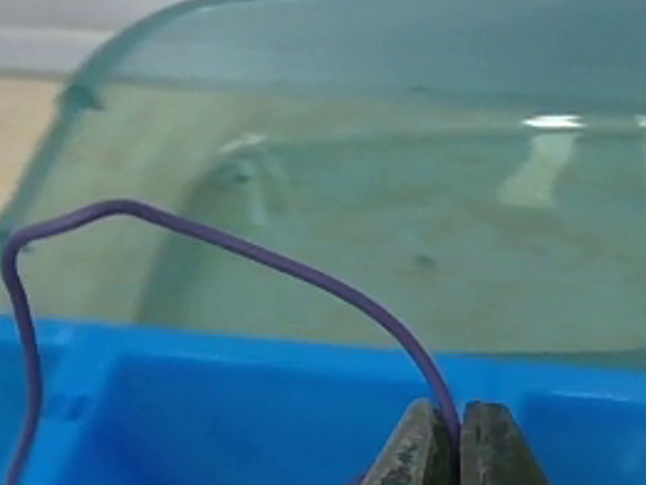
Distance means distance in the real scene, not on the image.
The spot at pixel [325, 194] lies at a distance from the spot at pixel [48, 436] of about 0.250 metres.
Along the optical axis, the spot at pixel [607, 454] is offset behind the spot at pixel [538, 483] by 0.244 metres.
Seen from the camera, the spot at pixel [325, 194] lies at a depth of 0.599 metres.
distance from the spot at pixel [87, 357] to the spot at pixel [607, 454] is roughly 0.192 metres
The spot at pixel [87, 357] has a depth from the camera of 0.410 metres.
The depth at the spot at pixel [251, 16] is 0.602 metres.
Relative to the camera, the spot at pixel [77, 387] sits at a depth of 0.402 metres.
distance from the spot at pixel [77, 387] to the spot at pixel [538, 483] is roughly 0.317 metres
